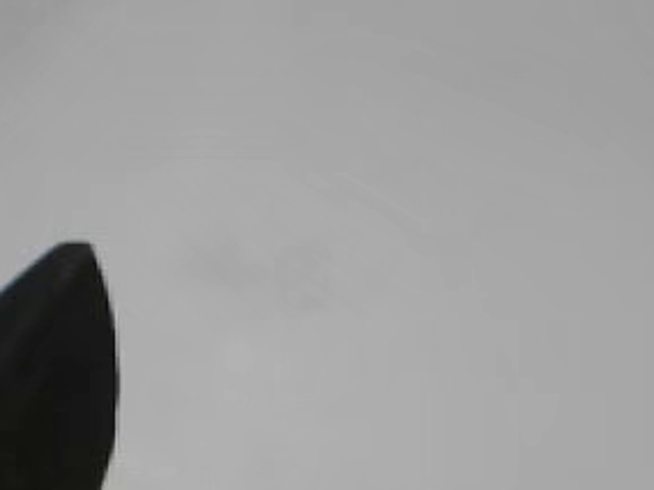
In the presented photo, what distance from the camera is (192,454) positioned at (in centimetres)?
33.3

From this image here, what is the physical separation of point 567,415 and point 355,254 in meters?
0.083

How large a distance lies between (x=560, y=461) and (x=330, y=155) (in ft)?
0.415

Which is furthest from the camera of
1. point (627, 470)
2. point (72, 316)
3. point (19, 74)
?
point (19, 74)

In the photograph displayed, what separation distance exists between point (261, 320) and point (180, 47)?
118mm

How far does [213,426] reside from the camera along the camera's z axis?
1.106 ft

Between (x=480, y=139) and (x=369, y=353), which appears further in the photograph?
(x=480, y=139)

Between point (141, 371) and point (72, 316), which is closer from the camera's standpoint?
point (72, 316)

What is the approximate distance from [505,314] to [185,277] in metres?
0.100

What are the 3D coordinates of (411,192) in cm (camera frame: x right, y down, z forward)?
(2.8, -1.7, 37.5)

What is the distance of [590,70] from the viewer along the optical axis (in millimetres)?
399

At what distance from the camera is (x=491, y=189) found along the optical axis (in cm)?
37.4

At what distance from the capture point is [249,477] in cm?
32.9

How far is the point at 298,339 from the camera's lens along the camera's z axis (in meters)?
0.349

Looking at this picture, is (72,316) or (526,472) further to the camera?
(526,472)

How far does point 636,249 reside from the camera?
35.8 centimetres

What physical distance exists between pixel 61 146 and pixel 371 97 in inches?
4.22

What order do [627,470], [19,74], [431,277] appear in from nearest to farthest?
[627,470] < [431,277] < [19,74]

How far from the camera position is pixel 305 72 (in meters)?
0.405

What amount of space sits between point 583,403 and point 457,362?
39 millimetres

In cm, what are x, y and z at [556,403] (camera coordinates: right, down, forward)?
(6.7, 4.6, 33.4)

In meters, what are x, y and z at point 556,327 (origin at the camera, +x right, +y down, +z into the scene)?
(0.070, 0.025, 0.346)

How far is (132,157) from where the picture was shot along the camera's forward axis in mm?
389
